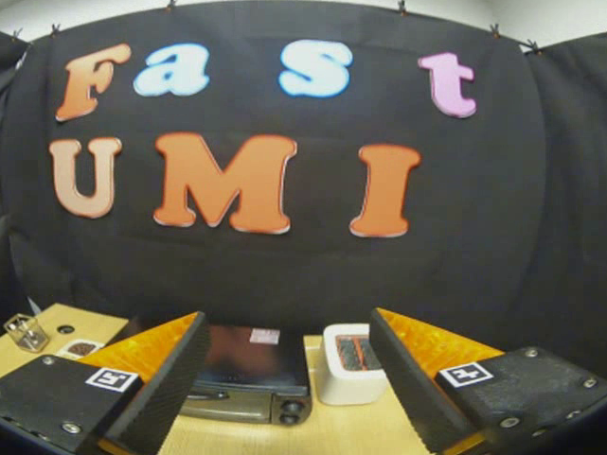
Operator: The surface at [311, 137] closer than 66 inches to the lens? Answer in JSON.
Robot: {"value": true}
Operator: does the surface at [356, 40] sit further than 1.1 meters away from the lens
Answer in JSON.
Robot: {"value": false}
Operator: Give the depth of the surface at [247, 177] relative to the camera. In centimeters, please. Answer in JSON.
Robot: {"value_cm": 72.2}
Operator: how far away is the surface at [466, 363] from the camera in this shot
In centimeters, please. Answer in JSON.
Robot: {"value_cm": 8.8}
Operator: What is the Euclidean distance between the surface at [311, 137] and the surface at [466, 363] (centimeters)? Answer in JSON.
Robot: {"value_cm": 69.2}
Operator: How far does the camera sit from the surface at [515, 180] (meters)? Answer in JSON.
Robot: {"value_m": 0.753}
